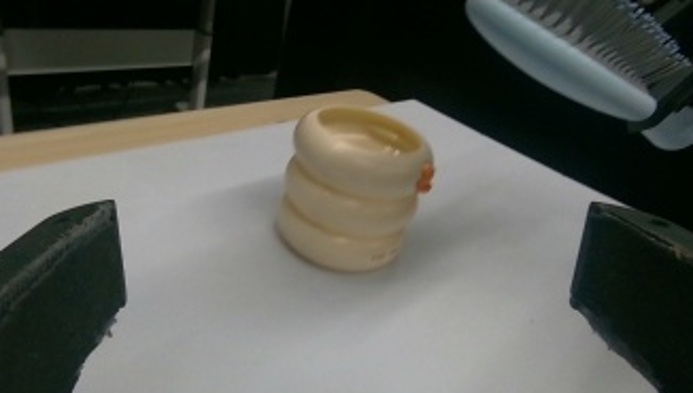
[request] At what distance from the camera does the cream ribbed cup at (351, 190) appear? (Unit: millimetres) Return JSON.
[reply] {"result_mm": 307}
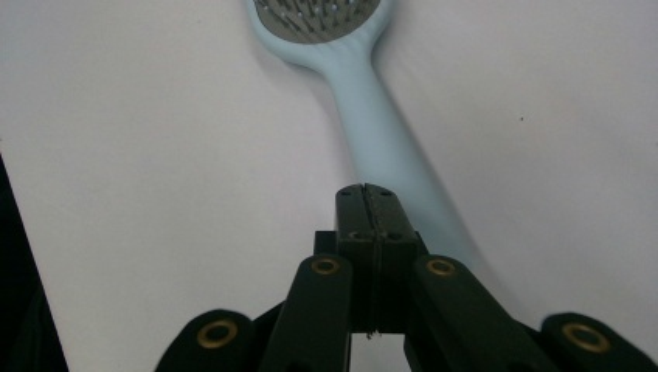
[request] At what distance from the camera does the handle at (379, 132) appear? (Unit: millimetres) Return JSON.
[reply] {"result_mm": 132}
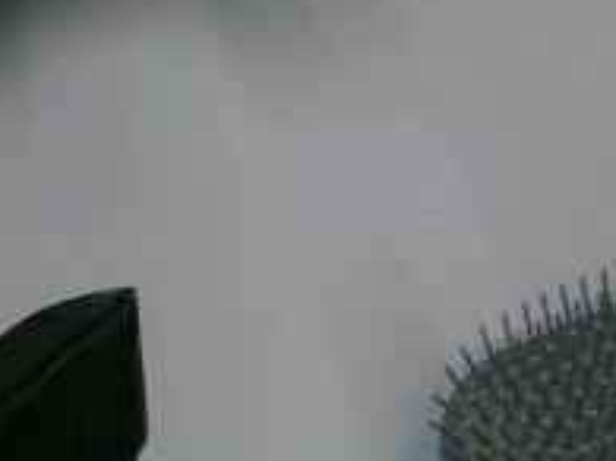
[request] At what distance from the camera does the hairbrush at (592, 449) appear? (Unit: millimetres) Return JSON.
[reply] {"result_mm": 162}
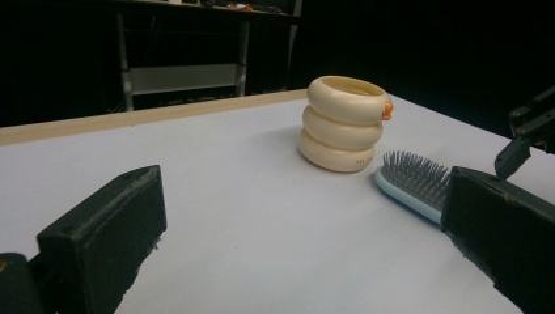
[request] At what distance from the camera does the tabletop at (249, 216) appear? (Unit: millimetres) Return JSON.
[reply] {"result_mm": 271}
